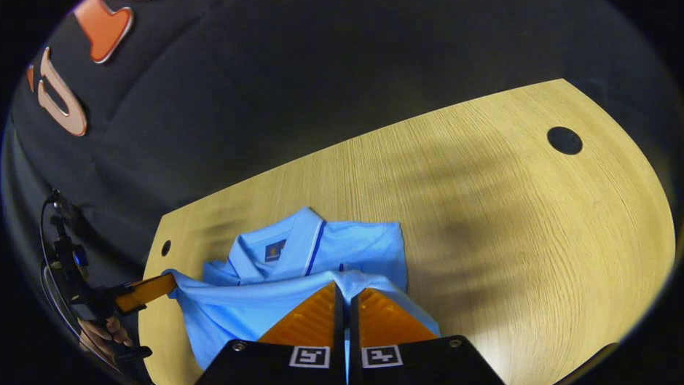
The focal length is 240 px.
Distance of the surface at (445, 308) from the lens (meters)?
Approximately 0.174m.
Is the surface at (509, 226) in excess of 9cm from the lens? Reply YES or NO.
YES
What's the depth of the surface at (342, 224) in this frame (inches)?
The camera is 11.2in from the surface at (342, 224).
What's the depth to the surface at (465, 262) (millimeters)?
I'd estimate 192mm.
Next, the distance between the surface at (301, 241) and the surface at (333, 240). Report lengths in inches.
About 1.6in apart.
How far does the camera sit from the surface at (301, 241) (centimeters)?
It's roughly 28.3cm from the lens.
